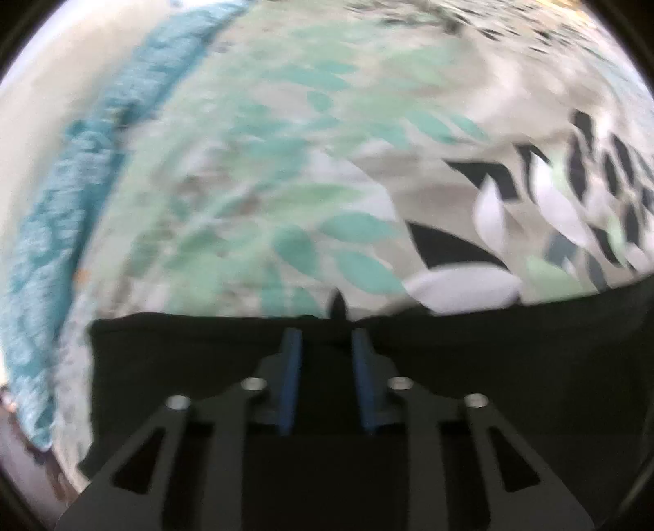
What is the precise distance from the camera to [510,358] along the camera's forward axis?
0.264ft

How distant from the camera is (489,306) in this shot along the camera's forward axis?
98 millimetres

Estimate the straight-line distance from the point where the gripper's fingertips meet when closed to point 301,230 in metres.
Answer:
0.059

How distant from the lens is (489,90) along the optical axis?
0.120m

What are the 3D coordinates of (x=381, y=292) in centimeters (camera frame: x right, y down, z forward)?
(2.8, 1.1, 11.8)

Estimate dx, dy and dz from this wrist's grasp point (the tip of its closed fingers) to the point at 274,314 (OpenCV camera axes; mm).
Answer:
(-26, -11, 2)

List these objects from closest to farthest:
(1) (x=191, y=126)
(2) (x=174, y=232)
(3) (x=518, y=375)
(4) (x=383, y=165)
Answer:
(3) (x=518, y=375) < (4) (x=383, y=165) < (2) (x=174, y=232) < (1) (x=191, y=126)

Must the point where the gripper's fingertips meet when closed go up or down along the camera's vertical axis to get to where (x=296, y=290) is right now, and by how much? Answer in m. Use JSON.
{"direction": "up", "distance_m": 0.024}

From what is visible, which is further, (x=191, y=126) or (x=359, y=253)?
(x=191, y=126)

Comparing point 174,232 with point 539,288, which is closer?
point 539,288

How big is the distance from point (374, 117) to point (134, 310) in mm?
249

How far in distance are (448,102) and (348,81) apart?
3.43 inches

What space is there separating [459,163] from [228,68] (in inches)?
14.36

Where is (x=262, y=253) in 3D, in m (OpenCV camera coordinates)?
(-0.036, -0.010, 0.145)

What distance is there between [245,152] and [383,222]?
12.5 centimetres

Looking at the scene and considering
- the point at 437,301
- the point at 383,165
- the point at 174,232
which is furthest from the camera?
the point at 174,232

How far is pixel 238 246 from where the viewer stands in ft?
0.502

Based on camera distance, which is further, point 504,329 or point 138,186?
point 138,186

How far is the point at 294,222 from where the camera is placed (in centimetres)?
14.4

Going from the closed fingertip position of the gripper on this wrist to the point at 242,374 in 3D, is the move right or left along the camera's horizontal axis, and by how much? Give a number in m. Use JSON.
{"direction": "left", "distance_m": 0.040}

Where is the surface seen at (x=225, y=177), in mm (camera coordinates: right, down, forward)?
(-75, -72, 176)

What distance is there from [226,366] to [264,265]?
6.0 cm

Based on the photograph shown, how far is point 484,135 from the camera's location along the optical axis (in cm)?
11.4

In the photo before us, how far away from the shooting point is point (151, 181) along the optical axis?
227mm

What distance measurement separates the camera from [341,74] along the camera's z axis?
0.573 ft

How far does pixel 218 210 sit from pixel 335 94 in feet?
0.427

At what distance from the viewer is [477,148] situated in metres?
0.115
